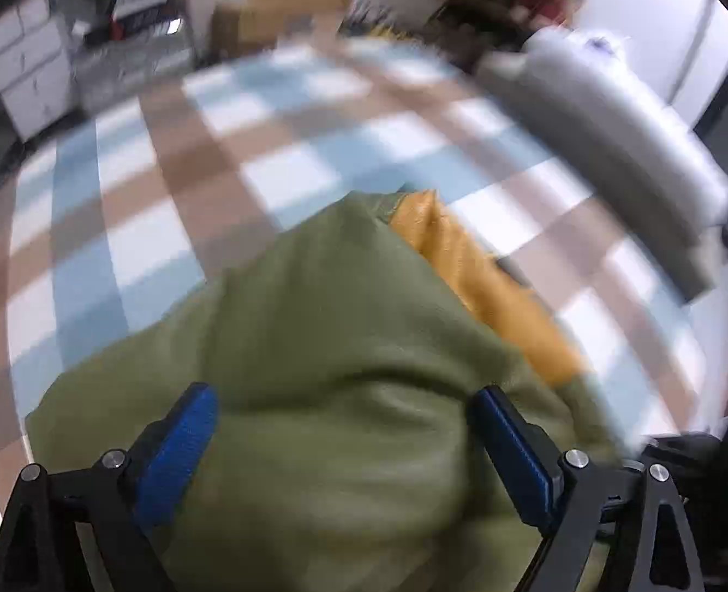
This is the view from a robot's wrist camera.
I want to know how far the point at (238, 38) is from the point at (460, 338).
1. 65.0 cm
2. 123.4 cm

2.

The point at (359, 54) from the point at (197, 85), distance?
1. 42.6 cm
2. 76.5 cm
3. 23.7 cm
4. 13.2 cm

3.

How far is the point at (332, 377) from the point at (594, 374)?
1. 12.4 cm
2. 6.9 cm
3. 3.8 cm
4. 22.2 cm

4.

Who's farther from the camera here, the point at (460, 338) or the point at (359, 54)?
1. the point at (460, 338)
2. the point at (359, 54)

2.

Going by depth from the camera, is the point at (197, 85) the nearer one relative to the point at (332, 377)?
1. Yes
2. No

2.

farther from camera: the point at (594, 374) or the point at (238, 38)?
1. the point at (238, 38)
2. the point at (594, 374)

1.

